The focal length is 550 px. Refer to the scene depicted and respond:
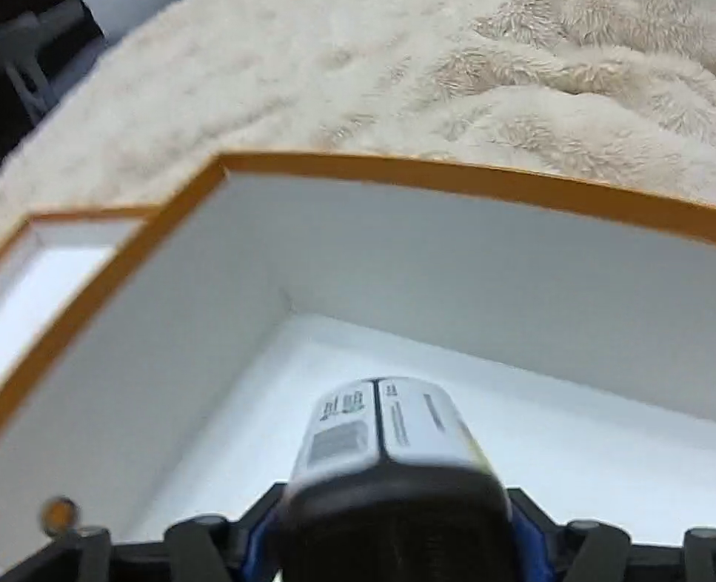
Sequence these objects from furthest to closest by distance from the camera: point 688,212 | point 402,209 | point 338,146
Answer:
point 338,146 → point 402,209 → point 688,212

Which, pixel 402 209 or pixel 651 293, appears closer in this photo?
pixel 651 293

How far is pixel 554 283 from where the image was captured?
0.688 feet

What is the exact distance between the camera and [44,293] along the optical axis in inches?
18.18

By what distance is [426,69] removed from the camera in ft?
1.392

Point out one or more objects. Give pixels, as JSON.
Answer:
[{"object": "black-capped tube", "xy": [392, 466]}]

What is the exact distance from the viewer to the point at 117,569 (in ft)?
0.251

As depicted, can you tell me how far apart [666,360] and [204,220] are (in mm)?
220

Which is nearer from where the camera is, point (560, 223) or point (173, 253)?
point (560, 223)

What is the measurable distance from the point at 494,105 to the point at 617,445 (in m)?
0.229

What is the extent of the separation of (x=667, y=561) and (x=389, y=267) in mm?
196

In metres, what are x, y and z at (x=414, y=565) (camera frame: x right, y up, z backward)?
(0.010, -0.048, -0.087)

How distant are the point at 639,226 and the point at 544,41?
0.250 metres

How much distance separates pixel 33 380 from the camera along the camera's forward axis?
191 mm

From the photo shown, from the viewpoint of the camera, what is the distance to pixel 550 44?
1.160 feet

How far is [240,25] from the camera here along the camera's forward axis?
92.8cm

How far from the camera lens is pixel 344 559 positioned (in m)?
0.087

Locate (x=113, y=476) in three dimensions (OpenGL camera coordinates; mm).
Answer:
(-118, -84, -229)
